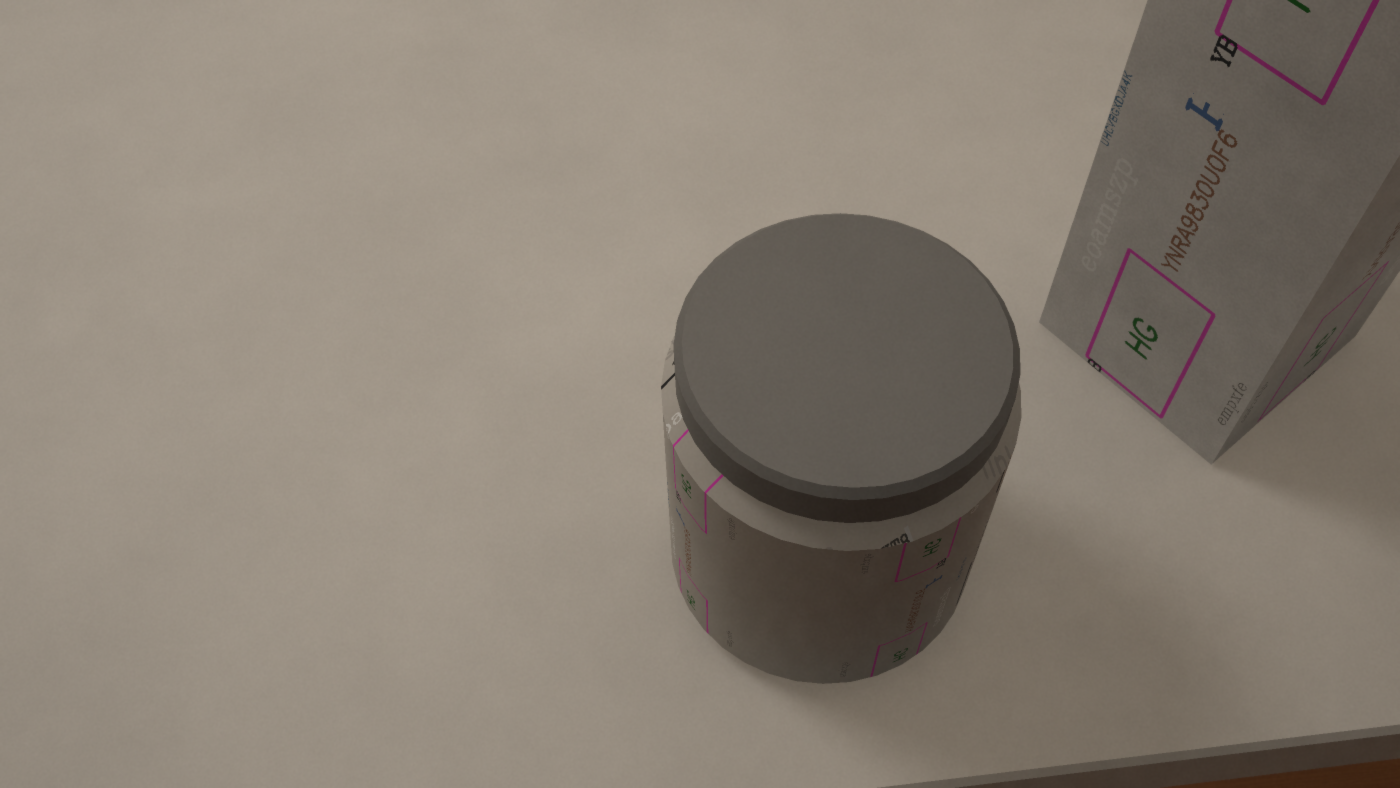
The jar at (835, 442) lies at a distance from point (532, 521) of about 143 mm.
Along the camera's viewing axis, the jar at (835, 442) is 309 mm out.
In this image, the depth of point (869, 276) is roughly 333 mm.
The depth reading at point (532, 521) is 422 mm.
